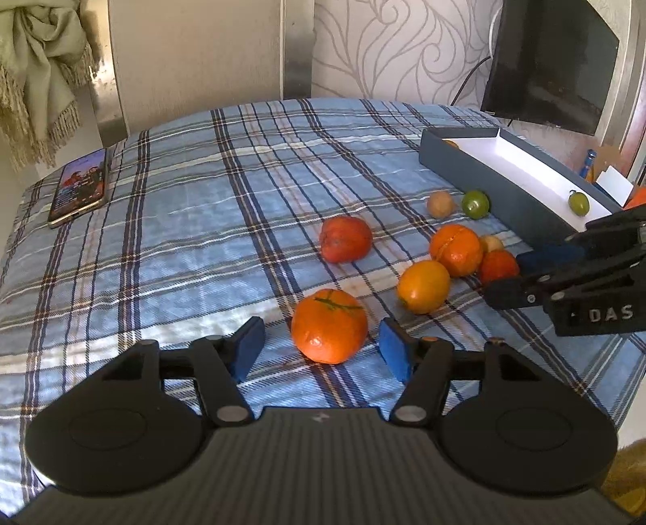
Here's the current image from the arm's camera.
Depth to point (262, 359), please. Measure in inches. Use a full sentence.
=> From the viewpoint of this photo, point (262, 359) is 6.0 in away.
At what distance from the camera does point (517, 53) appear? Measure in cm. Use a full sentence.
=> Point (517, 53) has a depth from the camera of 51.5 cm.
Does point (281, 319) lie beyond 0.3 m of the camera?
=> no
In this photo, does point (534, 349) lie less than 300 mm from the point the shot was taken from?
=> yes
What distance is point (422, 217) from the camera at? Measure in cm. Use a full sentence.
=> In this image, the depth of point (422, 217) is roughly 25.1 cm.
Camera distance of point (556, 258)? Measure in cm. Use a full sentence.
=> The camera sees point (556, 258) at a depth of 15.6 cm.
